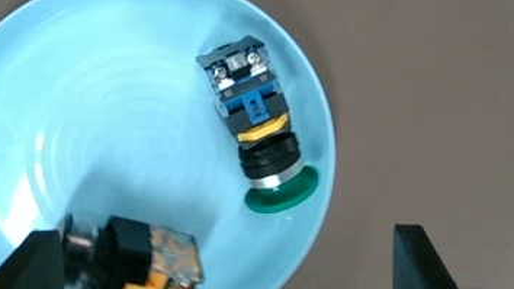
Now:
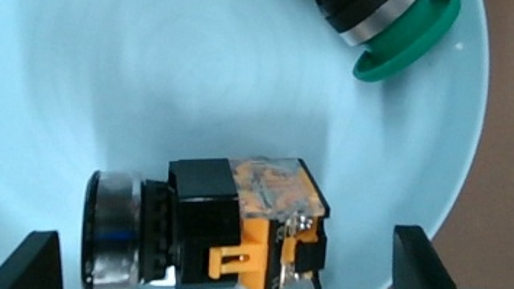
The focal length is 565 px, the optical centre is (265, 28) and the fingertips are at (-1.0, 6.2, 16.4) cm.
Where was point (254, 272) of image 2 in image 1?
out of view
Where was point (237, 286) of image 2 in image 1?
out of view
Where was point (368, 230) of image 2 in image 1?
out of view
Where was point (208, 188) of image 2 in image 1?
[135, 244]
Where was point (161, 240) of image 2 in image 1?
[100, 270]
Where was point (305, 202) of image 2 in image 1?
[190, 270]
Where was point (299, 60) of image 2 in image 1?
[214, 175]
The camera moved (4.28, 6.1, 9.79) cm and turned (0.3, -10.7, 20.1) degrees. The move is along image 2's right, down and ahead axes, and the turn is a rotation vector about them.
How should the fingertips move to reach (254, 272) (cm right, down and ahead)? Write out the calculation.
Match in image 1: out of view, so can't triangulate
Estimated depth ≈ 15.7 cm
Right of the camera = (x − centre x) × depth ÷ focal length = (254 − 265) × 15.7 ÷ 565 = -0.3 cm
Down from the camera = (y − centre y) × depth ÷ focal length = (272 − 28) × 15.7 ÷ 565 = 6.8 cm
From the fingertips = (right, down, depth) − fingertips = (-0.3, 6.8, 15.7) − (-1.0, 6.2, 16.4) = (0.7, 0.6, -0.7) cm
Would closing now pinch that exact spot? yes
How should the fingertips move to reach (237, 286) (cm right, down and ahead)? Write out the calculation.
Match in image 1: out of view, so can't triangulate
Estimated depth ≈ 16.3 cm
Right of the camera = (x − centre x) × depth ÷ focal length = (237 − 265) × 16.3 ÷ 565 = -0.8 cm
Down from the camera = (y − centre y) × depth ÷ focal length = (286 − 28) × 16.3 ÷ 565 = 7.4 cm
From the fingertips = (right, down, depth) − fingertips = (-0.8, 7.4, 16.3) − (-1.0, 6.2, 16.4) = (0.2, 1.2, -0.1) cm
Would closing now pinch that exact spot? maybe
